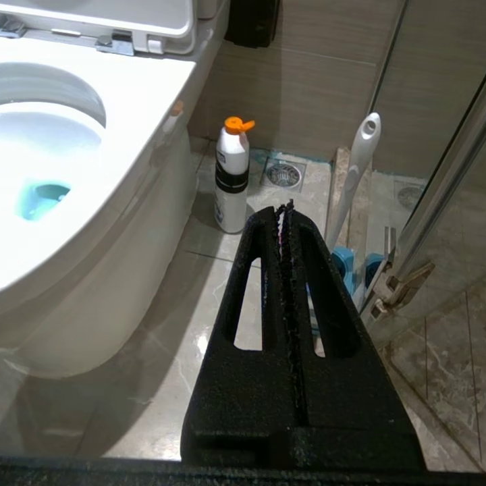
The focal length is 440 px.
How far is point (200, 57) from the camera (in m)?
0.623
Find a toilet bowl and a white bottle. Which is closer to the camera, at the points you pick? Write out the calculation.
Toilet bowl: at (4, 122), depth ~ 64.7 cm
White bottle: at (231, 180), depth ~ 82.3 cm
Compare the depths: 64.7 < 82.3
Closer to the camera: toilet bowl
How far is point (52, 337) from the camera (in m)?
0.640
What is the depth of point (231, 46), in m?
0.918
